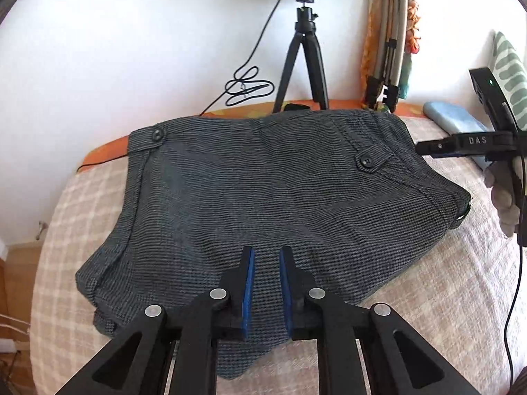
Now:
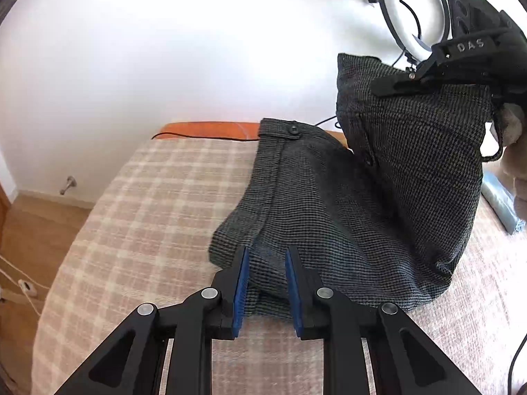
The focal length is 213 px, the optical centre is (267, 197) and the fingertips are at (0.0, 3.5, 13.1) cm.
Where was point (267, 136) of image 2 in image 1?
[133, 153]
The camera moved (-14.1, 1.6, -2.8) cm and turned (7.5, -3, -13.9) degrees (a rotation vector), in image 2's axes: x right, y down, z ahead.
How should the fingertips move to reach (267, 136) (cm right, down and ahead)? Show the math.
In image 1: (133, 153)
Lens distortion: too large to triangulate
Depth ≈ 27.4 cm
Right of the camera ≈ 0.0 cm
Down from the camera ≈ -8.1 cm
Offset = (right, down, depth) − fingertips = (0.0, -8.1, 27.4) − (0.0, 3.5, 13.1) = (0.0, -11.6, 14.3) cm
Is that point where the fingertips would close? no
